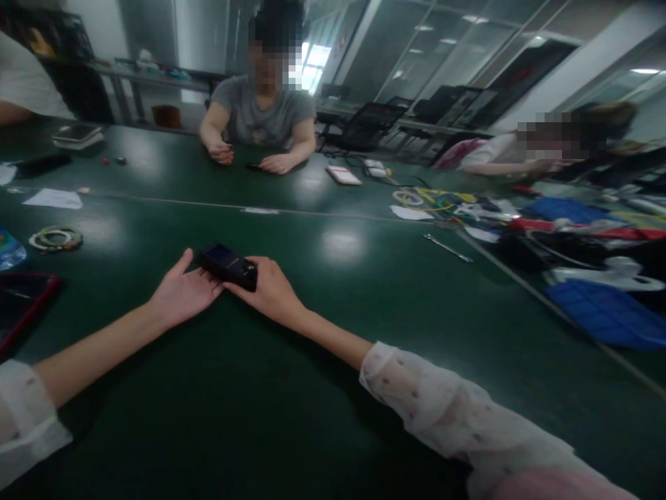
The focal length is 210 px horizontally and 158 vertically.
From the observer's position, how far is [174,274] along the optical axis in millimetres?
230

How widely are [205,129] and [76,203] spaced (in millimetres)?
617

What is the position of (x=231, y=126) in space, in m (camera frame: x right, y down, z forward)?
(-0.428, -0.736, 0.869)

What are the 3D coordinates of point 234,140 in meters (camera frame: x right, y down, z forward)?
(-0.430, -0.669, 0.899)

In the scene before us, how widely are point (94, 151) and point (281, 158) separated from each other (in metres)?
0.611

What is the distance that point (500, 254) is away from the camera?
2.365 ft

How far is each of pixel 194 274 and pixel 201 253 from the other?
0.048 metres

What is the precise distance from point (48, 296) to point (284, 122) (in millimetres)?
1096

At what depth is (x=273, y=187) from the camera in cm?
73.8

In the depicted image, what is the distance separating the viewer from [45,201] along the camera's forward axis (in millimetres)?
275

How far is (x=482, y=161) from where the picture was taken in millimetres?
1533

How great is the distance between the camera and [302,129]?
0.921 m

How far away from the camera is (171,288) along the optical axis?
0.224m

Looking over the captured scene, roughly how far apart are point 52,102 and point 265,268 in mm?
1241

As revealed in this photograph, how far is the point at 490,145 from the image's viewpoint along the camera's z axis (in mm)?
1616

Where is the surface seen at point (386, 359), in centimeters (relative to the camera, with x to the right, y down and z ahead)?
(5.5, 16.6, 28.8)

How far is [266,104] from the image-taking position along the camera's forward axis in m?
0.834
